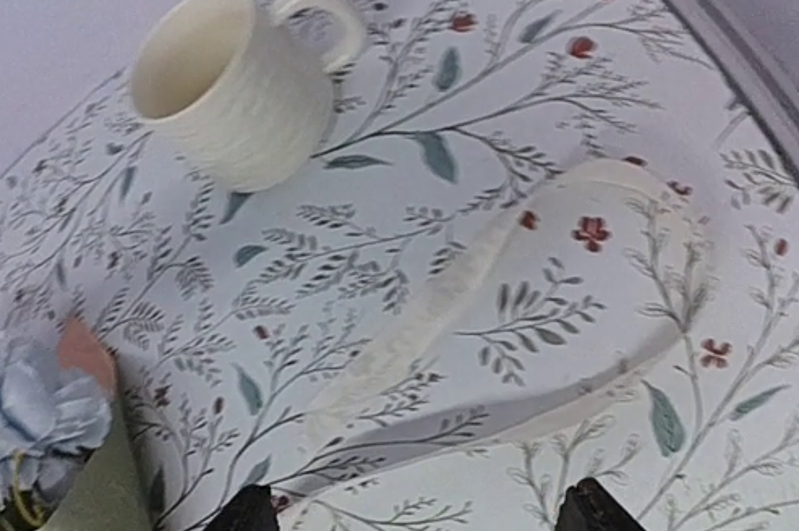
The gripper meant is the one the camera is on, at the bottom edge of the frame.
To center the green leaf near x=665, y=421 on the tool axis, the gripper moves 10.7 cm to the right and 7.5 cm down.
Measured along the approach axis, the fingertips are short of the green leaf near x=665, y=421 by 9.0 cm.
